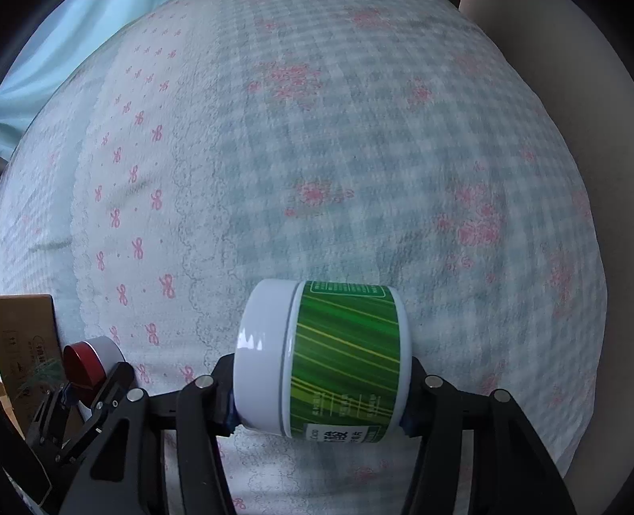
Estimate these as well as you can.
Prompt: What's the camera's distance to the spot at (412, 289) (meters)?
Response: 0.120 meters

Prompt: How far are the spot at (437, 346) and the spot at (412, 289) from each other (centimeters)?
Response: 3.5 centimeters

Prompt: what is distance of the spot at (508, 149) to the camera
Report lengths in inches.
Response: 4.8 inches

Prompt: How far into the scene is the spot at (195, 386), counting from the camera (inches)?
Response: 2.7 inches

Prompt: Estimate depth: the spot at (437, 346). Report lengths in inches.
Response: 4.5 inches

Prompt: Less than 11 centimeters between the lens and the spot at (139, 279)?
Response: no

